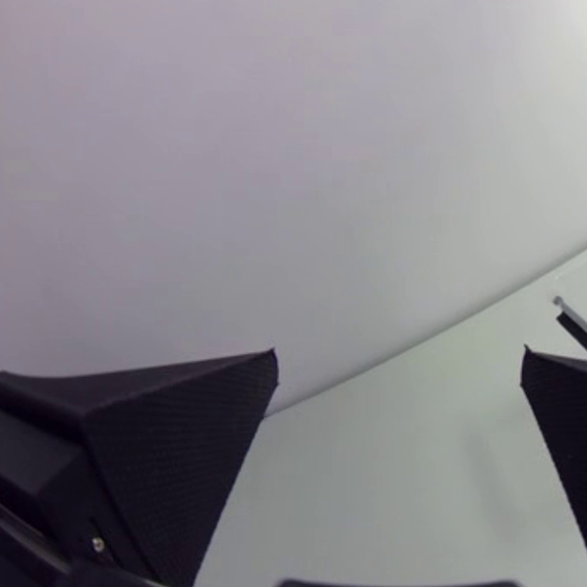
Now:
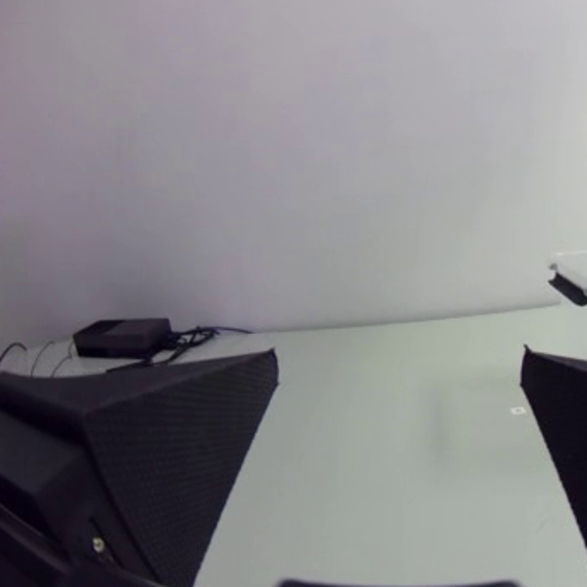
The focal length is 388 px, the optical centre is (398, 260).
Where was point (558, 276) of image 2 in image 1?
[566, 315]
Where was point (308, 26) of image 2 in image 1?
[176, 83]
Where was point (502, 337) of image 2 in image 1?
[505, 338]
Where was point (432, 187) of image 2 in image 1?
[381, 207]
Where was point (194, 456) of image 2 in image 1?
on the gripper
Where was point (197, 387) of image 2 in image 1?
on the gripper
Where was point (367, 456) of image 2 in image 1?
[437, 544]
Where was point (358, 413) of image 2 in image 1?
[408, 494]
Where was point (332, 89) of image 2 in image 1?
[231, 145]
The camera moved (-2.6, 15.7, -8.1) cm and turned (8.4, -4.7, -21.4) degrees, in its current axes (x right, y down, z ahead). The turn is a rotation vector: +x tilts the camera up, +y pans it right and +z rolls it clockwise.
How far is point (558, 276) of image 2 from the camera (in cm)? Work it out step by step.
Match in image 1: (566, 315)
Lens distortion: too large to triangulate
Estimated depth ≈ 42.2 cm
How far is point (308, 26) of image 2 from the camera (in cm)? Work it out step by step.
Match in image 1: (176, 83)
Lens distortion: too large to triangulate
Estimated depth ≈ 68.8 cm
